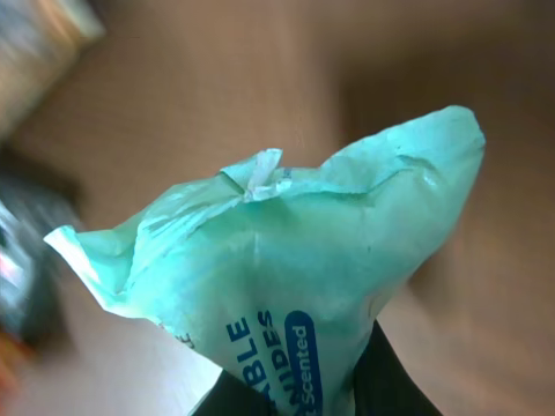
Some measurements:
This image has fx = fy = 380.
[request] the depth at the point at (507, 227)?
[reply] About 163 mm.
[request] How far is the point at (211, 130) from the point at (511, 192)?
[reply] About 144 mm.
[request] How far off is the point at (549, 49) from the point at (507, 227)?
[reply] About 79 mm.
[request] Please compute the straight-line distance between the point at (283, 322) and the point at (216, 163).
[reply] About 132 mm.
[request] checking depth order, the point at (434, 76) or the point at (283, 322) nearer the camera?
[reply] The point at (283, 322).
[request] Depth check: which is nearer the camera, the point at (511, 192) or the point at (211, 130)?
[reply] The point at (511, 192).
